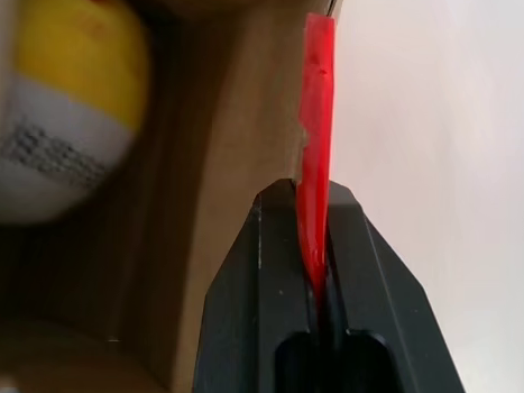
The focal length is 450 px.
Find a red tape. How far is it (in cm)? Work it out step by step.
Location: (318, 109)
Edges: (307, 273), (322, 14)
Span in the image = √((322 - 307)² + (273 - 14)²) = 259 px
Real span ≈ 4.3 cm
Depth = focal length · real span / span in the image = 450 · 4.3 / 259 = 7.5 cm
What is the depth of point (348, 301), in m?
0.06
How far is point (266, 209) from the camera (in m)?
0.07
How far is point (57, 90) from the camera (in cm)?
12.5
